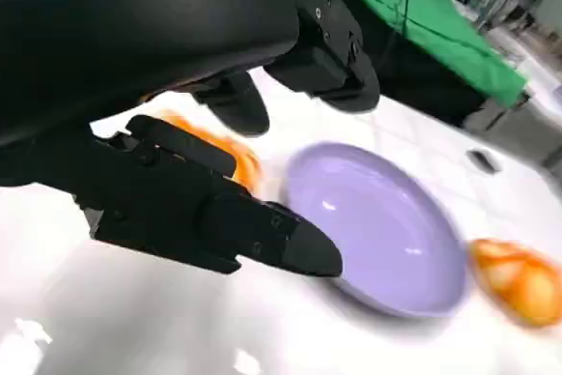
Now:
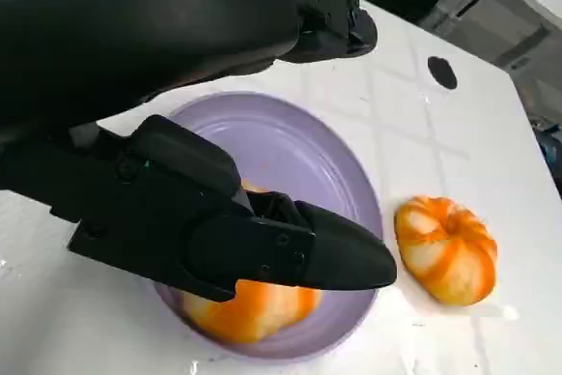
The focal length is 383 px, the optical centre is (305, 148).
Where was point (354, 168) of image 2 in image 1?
[431, 204]
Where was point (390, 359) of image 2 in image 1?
[487, 356]
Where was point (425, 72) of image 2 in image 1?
[466, 160]
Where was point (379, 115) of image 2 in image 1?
[438, 181]
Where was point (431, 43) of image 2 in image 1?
[466, 140]
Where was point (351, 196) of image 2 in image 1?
[432, 224]
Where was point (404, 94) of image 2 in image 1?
[454, 171]
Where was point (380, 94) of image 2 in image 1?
[437, 168]
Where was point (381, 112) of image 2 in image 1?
[440, 180]
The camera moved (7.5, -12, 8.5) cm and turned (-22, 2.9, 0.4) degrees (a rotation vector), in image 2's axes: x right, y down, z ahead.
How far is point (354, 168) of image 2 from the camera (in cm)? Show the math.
In image 1: (431, 204)
Lens distortion: small
With the camera's turn undone = (431, 204) rotated by (22, -2.9, -0.4) degrees = (412, 54)
Parallax in y = 54 - 168 = -114 px
Pixels from centre = 54 - 148 = -94 px
Depth = (focal length * move down - pixels from centre * move ahead) / parallax = (383 * (-12) - (-94) * 8.5) / (-114) = (-4596 - (-799)) / (-114) = -3797 / (-114) = 33.3 cm
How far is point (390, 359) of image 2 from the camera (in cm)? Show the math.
In image 1: (487, 356)
Lens distortion: small
With the camera's turn undone = (487, 356) rotated by (22, -2.9, -0.4) degrees = (445, 188)
Parallax in y = 188 - 359 = -171 px
Pixels from centre = 188 - 148 = 40 px
Depth = (focal length * move down - pixels from centre * move ahead) / parallax = (383 * (-12) - 40 * 8.5) / (-171) = (-4596 - 340) / (-171) = -4936 / (-171) = 28.9 cm
